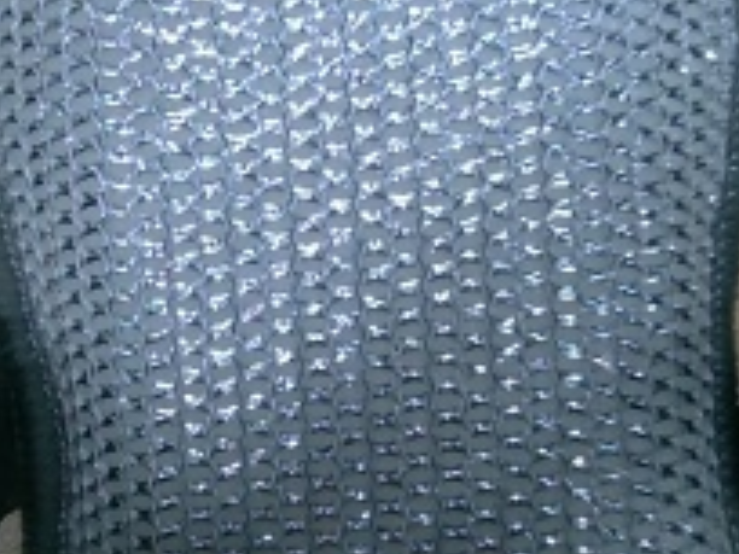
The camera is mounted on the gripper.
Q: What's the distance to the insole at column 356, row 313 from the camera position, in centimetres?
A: 7.9 centimetres
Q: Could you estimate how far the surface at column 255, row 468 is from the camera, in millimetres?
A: 78 millimetres
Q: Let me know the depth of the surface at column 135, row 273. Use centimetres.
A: 7.8 centimetres
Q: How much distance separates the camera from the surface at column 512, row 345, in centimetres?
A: 8.1 centimetres
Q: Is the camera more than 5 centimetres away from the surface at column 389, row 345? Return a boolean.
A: True
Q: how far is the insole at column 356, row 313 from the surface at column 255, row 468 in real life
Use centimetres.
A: 1.9 centimetres
